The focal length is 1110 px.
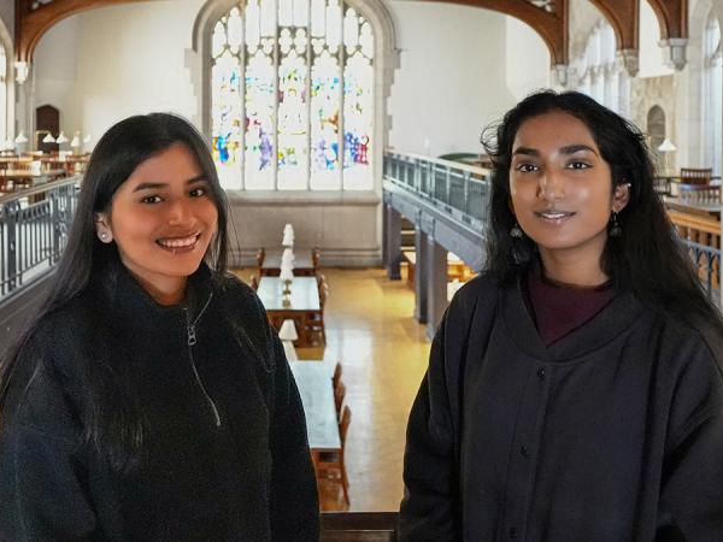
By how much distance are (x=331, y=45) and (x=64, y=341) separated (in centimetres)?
1930

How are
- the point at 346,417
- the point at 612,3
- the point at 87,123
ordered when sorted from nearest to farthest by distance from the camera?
the point at 346,417 → the point at 612,3 → the point at 87,123

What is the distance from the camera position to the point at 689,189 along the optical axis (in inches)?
428

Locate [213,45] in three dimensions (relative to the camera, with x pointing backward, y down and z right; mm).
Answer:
(-20100, -4089, -2671)

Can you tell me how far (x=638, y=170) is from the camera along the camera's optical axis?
158 cm

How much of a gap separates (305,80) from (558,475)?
759 inches

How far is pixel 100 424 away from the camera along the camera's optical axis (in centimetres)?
135

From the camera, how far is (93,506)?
1.38 m

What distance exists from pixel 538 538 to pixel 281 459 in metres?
0.37

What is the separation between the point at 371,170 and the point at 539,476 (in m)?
19.2

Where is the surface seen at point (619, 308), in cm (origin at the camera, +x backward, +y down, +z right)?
(-150, 5, 35)

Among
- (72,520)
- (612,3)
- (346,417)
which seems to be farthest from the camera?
(612,3)

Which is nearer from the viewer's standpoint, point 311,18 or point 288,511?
point 288,511

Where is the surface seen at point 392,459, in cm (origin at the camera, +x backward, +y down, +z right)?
(-916, 155, 25)

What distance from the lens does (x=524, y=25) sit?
64.4 ft

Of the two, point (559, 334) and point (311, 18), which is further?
point (311, 18)

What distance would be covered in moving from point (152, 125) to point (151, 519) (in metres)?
0.51

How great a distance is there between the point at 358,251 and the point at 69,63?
619cm

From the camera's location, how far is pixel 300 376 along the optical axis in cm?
936

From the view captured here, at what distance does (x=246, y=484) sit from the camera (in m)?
1.46

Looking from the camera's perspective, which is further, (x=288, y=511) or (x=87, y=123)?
(x=87, y=123)

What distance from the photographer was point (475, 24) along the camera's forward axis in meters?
20.4

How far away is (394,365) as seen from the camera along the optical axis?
1251 centimetres
